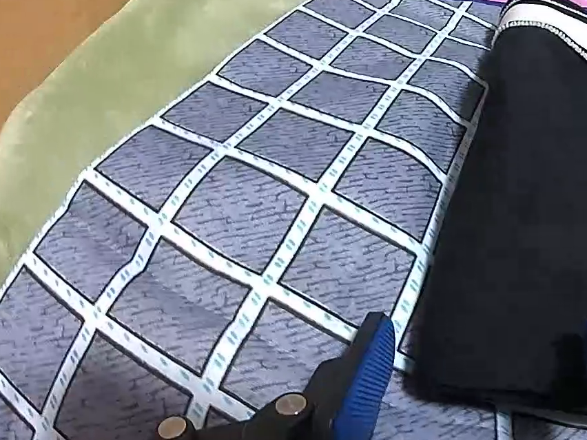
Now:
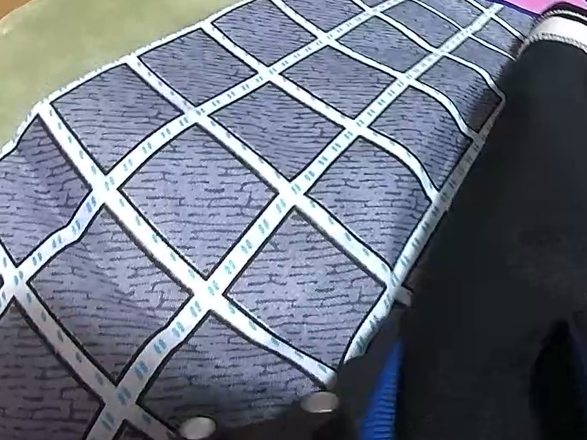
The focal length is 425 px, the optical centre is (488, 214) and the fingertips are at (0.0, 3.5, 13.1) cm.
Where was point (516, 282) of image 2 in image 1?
[521, 241]
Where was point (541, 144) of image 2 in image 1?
[522, 122]
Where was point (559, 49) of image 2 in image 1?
[526, 33]
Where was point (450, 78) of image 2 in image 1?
[436, 78]
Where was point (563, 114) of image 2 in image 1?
[537, 92]
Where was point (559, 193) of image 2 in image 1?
[545, 160]
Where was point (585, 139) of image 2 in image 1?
[560, 110]
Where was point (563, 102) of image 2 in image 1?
[538, 80]
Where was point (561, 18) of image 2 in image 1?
[523, 4]
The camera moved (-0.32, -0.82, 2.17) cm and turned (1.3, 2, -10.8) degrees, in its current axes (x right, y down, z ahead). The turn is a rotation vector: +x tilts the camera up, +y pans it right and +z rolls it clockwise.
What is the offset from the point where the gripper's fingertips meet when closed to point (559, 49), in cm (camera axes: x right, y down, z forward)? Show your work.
Match in image 1: (526, 33)
Lens distortion: too large to triangulate
Estimated depth ≈ 18.8 cm
Right of the camera ≈ 3.3 cm
Down from the camera ≈ -7.8 cm
From the fingertips = (right, down, depth) - fingertips = (3.3, -7.8, 18.8) - (0.0, 3.5, 13.1) = (3.3, -11.3, 5.7) cm
Between the fingers? no
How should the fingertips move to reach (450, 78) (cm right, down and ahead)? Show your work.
Match in image 1: (436, 78)
Lens distortion: small
With the camera's turn undone = (436, 78) rotated by (-1.3, -2, 10.8) degrees = (447, 79)
Parallax in x = 447 - 450 = -3 px, too small to triangulate
Estimated depth ≈ 18.8 cm
Right of the camera ≈ -1.7 cm
Down from the camera ≈ -6.2 cm
From the fingertips = (right, down, depth) - fingertips = (-1.7, -6.2, 18.8) - (0.0, 3.5, 13.1) = (-1.7, -9.7, 5.7) cm
Between the fingers? no
